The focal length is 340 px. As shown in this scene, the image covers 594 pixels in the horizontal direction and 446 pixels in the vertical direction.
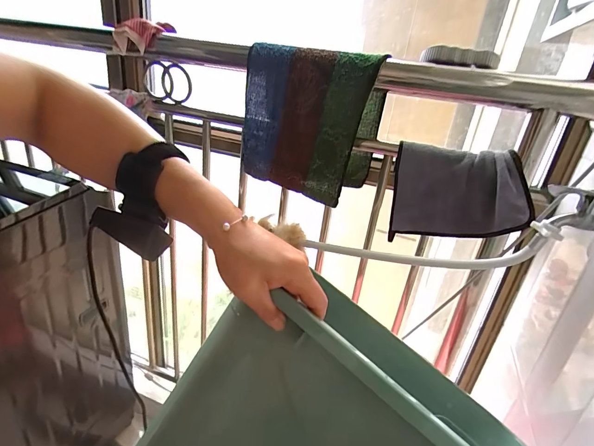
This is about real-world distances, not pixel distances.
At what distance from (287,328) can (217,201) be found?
127 millimetres

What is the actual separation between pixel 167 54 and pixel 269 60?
288mm

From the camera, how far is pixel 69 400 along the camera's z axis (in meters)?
1.311

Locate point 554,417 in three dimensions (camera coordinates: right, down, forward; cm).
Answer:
(52.6, 39.7, 70.1)

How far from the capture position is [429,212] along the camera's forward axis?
704 mm

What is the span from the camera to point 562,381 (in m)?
0.711

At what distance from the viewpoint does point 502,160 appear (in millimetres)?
618

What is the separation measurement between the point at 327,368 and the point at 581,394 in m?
0.688

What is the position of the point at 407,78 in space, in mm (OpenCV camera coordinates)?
(215, -280, 664)

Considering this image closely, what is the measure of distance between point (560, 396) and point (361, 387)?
27.14 inches

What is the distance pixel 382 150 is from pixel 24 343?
149.8 cm

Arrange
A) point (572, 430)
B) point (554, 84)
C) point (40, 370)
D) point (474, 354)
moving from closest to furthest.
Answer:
point (554, 84) < point (572, 430) < point (474, 354) < point (40, 370)

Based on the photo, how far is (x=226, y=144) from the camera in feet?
3.064

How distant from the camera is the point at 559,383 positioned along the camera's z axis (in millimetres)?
718

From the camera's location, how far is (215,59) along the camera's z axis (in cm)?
78.3

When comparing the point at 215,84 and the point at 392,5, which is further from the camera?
the point at 215,84

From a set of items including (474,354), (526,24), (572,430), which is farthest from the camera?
(526,24)

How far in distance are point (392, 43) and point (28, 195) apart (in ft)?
4.722

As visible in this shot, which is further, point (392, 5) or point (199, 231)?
point (392, 5)

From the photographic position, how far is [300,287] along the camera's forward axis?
292 millimetres

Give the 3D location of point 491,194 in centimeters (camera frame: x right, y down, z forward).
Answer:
(35.0, -5.2, 61.8)

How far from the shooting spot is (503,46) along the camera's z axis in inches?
85.93

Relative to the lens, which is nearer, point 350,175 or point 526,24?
point 350,175
